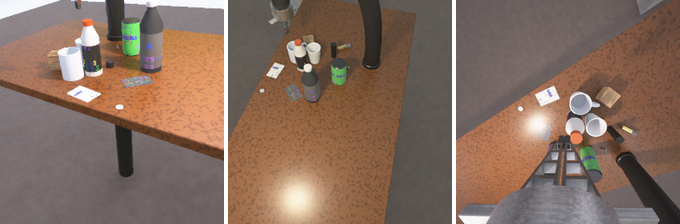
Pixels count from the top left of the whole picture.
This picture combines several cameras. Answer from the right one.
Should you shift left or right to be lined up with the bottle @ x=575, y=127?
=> right
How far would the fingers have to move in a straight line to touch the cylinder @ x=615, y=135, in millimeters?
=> 235 millimeters
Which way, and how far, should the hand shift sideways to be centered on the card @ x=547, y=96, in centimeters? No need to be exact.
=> left: 8 centimeters
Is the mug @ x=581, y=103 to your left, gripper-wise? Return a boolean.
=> false
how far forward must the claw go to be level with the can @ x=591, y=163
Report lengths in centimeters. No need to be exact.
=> 10 centimeters
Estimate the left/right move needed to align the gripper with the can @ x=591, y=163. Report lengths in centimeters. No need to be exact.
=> right: 9 centimeters
